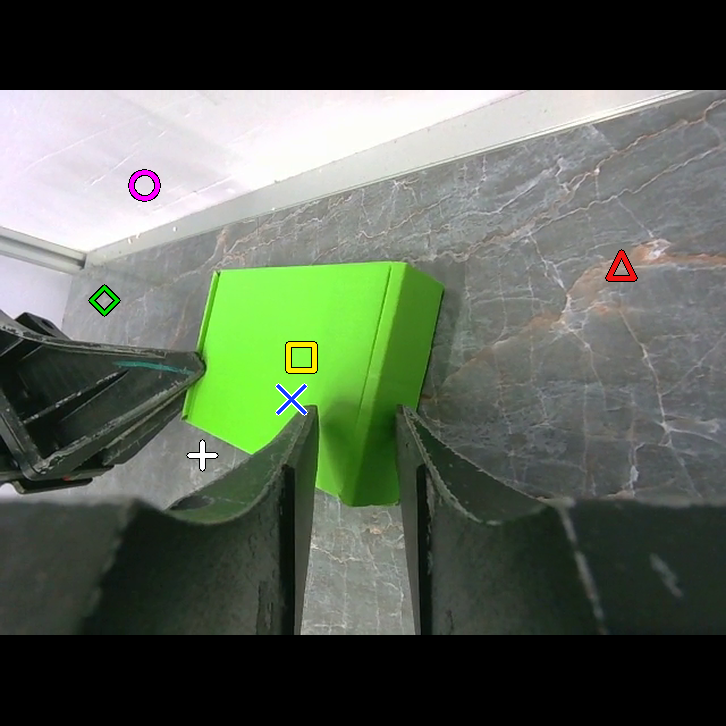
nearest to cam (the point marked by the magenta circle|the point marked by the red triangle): point marked by the red triangle
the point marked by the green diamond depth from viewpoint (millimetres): 439
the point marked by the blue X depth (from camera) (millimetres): 173
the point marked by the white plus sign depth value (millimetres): 257
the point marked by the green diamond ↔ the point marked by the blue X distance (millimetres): 359
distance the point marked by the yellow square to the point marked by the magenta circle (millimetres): 216
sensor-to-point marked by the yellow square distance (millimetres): 173
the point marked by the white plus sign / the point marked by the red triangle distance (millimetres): 227
